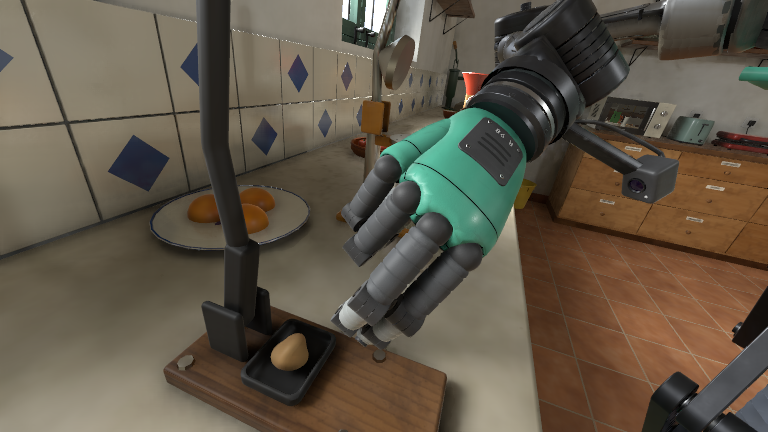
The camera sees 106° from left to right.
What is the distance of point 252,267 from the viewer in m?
0.231

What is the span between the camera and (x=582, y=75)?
199mm

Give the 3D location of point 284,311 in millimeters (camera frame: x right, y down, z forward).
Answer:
(-108, 103, 316)

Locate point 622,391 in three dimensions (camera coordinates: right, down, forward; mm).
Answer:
(1032, 759, 1261)

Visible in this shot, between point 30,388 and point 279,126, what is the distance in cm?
67.7

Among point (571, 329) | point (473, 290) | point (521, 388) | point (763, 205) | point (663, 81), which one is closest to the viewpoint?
point (521, 388)

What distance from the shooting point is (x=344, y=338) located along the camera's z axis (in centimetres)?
29.2

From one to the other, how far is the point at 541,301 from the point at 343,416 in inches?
72.17

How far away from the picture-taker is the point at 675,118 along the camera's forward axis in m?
2.601

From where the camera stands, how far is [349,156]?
37.90 inches

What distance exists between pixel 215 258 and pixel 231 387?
0.740 ft

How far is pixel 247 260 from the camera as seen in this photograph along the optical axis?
220 mm

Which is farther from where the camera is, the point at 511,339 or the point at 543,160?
the point at 543,160

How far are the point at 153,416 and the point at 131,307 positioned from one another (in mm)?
145

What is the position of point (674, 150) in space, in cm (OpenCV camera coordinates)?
(223.2, -50.3, 223.9)

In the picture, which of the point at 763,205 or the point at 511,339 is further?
the point at 763,205

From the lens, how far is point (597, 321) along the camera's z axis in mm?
1637

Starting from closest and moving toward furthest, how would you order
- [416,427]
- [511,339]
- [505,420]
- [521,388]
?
[416,427], [505,420], [521,388], [511,339]

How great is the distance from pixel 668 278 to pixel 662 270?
111 mm

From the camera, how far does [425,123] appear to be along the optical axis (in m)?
1.827

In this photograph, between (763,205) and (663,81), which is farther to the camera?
(663,81)

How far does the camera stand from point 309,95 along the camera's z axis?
889 millimetres

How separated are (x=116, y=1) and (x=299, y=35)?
0.446m
